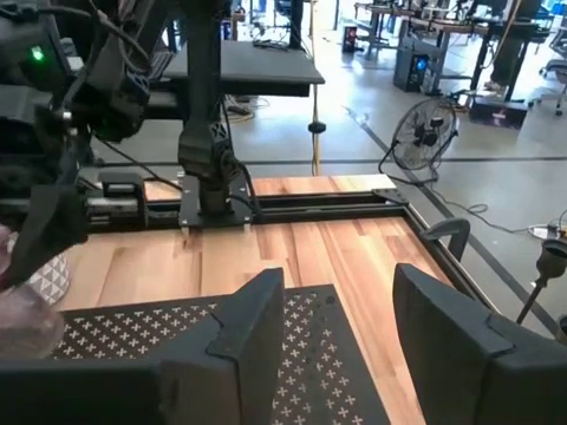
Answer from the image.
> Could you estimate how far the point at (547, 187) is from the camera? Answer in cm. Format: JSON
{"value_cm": 276.1}
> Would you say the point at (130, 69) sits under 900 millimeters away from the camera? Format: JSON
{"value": true}
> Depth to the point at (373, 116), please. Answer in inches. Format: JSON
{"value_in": 155.4}
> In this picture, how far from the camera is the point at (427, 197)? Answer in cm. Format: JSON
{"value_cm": 256.9}
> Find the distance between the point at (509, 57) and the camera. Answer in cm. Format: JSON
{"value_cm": 400.3}
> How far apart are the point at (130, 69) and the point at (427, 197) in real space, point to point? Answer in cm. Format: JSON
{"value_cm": 244.2}
